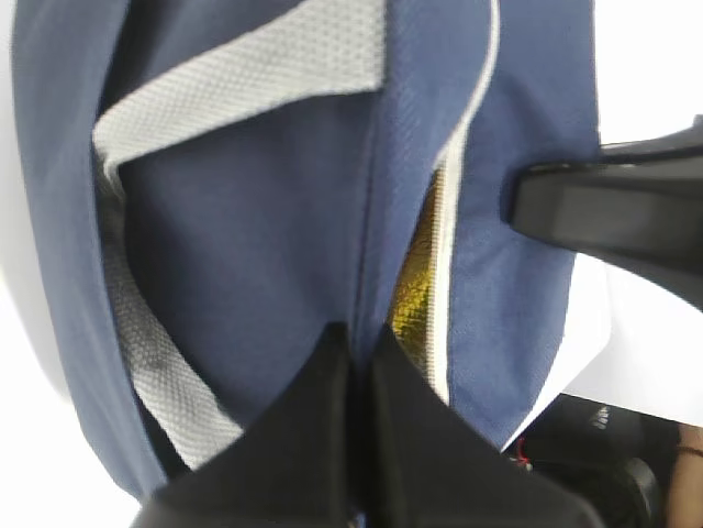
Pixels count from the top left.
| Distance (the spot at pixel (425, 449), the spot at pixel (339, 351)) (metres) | 0.035 |
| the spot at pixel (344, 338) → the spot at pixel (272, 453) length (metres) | 0.043 |
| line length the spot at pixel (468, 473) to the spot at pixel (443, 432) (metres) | 0.011 |
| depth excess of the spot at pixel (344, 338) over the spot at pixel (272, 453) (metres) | 0.041 |
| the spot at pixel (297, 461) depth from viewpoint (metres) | 0.068 |
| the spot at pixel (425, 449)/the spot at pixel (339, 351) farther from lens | spot at pixel (339, 351) |
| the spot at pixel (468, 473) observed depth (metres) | 0.066 |
